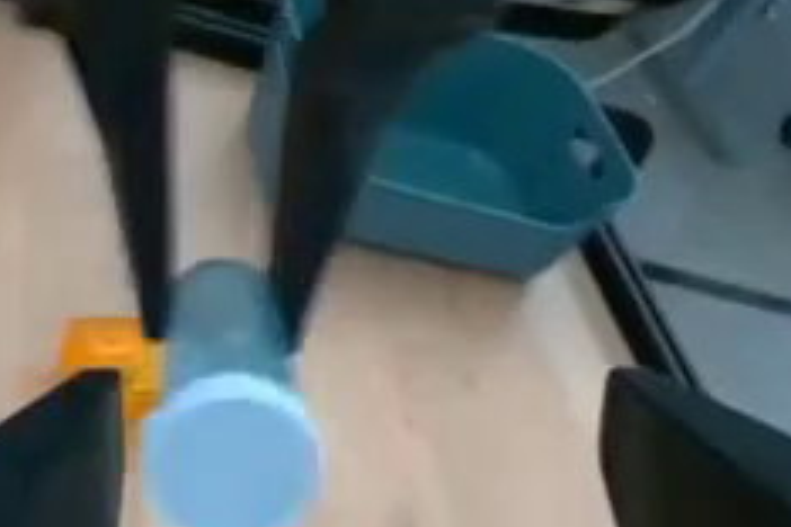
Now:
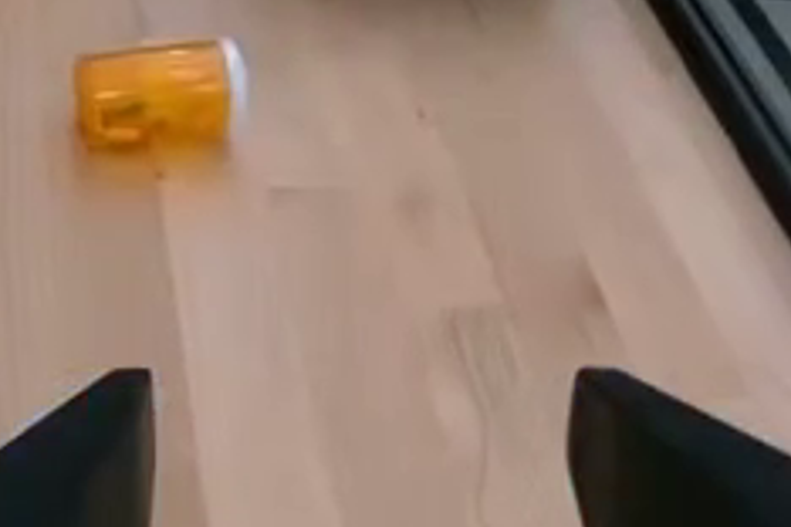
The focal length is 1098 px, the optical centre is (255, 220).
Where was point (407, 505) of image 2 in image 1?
out of view
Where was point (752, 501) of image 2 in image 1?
on the gripper
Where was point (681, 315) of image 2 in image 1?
out of view
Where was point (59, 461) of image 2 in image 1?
on the gripper
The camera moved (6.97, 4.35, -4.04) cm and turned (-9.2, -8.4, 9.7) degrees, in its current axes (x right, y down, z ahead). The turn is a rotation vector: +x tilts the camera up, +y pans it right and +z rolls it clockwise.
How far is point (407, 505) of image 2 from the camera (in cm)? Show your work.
Match in image 1: out of view, so can't triangulate
Depth ≈ 38.7 cm
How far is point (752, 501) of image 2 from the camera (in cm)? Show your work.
Match in image 1: it moves with the camera, so can't triangulate
Depth ≈ 7.5 cm
